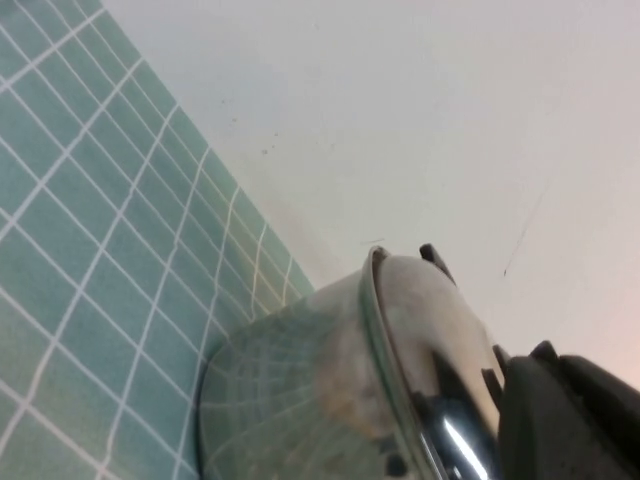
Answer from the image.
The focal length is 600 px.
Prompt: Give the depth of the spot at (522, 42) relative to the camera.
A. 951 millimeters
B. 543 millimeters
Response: B. 543 millimeters

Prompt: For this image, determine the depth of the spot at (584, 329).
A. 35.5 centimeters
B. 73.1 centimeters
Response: B. 73.1 centimeters

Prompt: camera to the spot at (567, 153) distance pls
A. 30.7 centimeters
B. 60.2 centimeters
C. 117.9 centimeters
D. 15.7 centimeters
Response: B. 60.2 centimeters

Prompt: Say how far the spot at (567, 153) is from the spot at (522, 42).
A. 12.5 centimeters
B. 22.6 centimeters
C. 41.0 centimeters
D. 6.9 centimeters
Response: A. 12.5 centimeters

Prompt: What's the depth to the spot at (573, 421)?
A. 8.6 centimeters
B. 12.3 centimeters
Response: A. 8.6 centimeters

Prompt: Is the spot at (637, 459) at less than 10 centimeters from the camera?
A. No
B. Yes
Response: B. Yes

